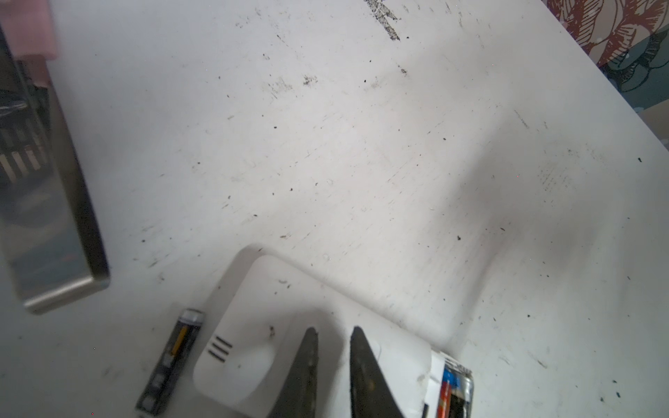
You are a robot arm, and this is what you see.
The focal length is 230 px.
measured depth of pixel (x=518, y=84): 9.5 in.
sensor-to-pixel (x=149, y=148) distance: 4.6 in.
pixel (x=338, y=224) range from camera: 5.2 in.
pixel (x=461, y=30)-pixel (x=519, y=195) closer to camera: Pixel (x=519, y=195).
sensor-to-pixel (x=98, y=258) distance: 3.7 in.
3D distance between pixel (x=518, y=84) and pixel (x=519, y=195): 5.0 in.
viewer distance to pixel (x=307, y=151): 5.6 in.
